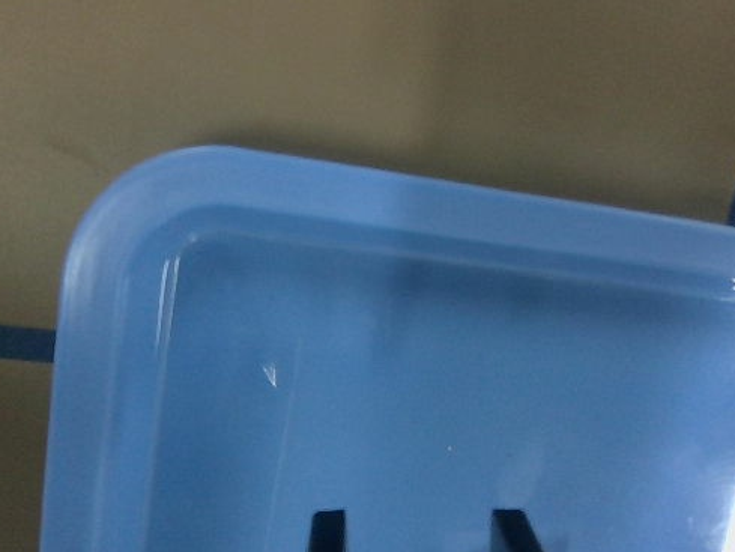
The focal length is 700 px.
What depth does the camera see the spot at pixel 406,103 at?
8.0 inches
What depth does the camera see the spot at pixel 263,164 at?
6.6 inches
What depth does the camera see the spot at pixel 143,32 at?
7.3 inches
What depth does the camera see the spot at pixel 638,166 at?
8.7 inches
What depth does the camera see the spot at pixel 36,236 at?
7.5 inches
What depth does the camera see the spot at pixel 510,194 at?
7.1 inches
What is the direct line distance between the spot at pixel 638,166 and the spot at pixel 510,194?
2.5 inches
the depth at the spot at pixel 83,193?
7.5 inches
